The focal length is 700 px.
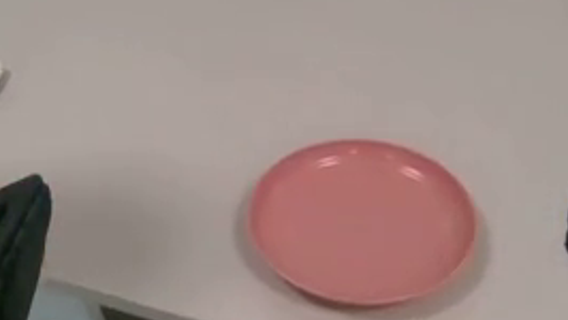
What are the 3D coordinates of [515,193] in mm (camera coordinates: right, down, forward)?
(183, 27, 557)

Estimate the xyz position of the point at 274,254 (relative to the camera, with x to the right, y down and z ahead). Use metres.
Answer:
(-0.007, 0.070, 0.503)

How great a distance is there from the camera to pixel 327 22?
0.756m

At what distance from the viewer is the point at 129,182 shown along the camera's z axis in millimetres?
579

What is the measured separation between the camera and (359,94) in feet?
2.162

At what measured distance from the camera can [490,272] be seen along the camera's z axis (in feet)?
1.635

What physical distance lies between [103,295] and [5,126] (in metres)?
0.229

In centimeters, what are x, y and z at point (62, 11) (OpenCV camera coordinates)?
(-24.8, -16.4, 78.8)

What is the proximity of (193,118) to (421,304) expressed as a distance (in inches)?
10.87

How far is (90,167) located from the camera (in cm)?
59.4

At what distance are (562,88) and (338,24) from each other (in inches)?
9.21

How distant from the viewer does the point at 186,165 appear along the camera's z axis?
59.3 centimetres

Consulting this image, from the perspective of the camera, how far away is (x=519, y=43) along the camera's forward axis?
2.355 ft

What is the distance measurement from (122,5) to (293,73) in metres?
0.236

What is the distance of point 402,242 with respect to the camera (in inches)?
20.66

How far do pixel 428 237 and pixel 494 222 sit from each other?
0.182ft

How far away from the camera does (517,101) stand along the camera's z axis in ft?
2.127
